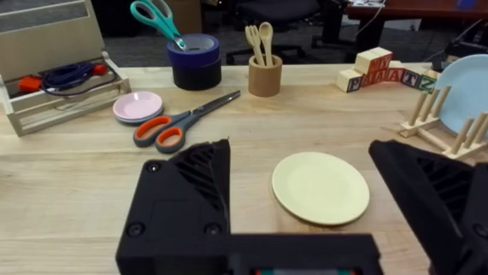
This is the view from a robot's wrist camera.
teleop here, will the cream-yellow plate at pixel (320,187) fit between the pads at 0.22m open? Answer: Yes.
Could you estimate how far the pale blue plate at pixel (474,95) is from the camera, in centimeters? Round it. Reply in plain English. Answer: The camera sees the pale blue plate at pixel (474,95) at a depth of 43cm.
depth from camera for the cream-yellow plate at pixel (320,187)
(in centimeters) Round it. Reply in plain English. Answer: Looking through the camera, the cream-yellow plate at pixel (320,187) is about 38cm away.
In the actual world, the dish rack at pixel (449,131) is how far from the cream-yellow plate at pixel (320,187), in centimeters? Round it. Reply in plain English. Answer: Going straight from the dish rack at pixel (449,131) to the cream-yellow plate at pixel (320,187) covers 25cm.
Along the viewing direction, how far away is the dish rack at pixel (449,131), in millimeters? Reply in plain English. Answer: Seen from the camera, the dish rack at pixel (449,131) lies at a depth of 473mm.
